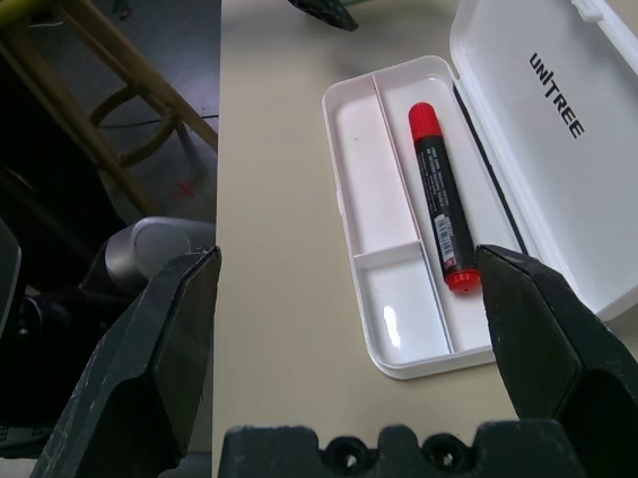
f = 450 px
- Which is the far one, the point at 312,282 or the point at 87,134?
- the point at 87,134
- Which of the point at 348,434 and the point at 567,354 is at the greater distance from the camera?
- the point at 348,434
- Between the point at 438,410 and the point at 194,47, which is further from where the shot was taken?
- the point at 194,47
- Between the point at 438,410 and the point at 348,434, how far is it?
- 42 millimetres
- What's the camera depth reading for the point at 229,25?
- 408 millimetres
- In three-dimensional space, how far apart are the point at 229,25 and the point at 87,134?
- 769 millimetres
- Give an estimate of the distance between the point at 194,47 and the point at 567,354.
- 1890 millimetres
